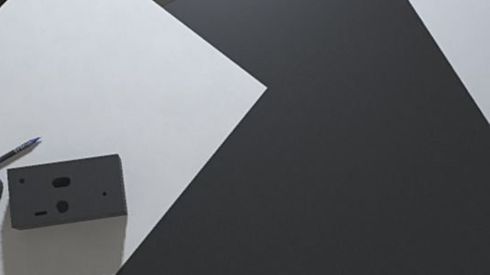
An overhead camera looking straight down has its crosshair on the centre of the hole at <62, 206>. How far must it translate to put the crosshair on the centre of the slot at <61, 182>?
3.5 cm
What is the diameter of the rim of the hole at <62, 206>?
1.9 cm
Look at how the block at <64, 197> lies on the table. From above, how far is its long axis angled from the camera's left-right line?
9 deg
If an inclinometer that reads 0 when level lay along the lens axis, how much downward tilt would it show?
76 deg
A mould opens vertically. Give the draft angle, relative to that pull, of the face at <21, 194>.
90 deg
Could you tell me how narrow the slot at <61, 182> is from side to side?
1.5 cm
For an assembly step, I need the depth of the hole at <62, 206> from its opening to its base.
1.0 cm
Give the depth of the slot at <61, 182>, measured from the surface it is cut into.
2.7 cm
